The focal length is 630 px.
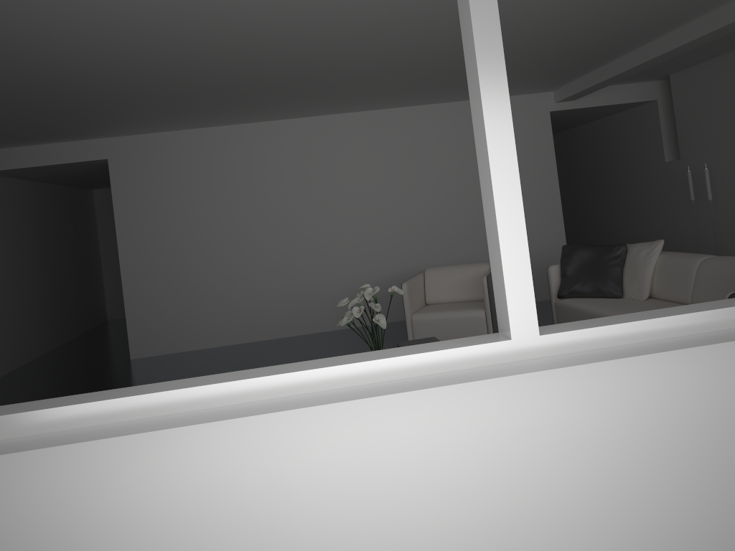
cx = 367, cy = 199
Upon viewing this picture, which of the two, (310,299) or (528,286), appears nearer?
(528,286)

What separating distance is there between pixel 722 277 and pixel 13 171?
709 cm

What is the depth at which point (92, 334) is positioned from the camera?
938cm

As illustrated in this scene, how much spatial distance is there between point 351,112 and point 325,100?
102 centimetres

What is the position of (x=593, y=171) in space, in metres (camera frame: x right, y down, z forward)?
(3.48, -0.43, 9.75)

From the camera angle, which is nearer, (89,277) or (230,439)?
(230,439)

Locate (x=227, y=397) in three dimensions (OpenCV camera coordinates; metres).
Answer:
(-0.36, 0.51, 1.63)

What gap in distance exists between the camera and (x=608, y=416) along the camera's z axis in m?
2.07

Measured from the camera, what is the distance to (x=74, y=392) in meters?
5.78

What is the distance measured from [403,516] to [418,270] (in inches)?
216

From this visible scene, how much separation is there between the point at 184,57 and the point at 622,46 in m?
3.76

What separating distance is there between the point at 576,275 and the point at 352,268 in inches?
110

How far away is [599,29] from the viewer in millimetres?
4881

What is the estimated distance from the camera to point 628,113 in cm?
855

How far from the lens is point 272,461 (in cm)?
195

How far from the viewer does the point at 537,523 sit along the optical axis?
2.04 metres

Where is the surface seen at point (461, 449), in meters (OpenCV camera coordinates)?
(0.30, 0.80, 2.02)

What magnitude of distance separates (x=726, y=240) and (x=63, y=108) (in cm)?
678

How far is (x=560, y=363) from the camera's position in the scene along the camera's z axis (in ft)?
5.41

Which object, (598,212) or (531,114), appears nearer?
(531,114)

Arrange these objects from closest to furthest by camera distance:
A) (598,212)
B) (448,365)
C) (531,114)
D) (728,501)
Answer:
(448,365)
(728,501)
(531,114)
(598,212)

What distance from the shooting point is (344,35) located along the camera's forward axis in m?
4.19

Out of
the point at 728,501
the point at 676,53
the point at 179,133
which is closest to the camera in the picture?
the point at 728,501
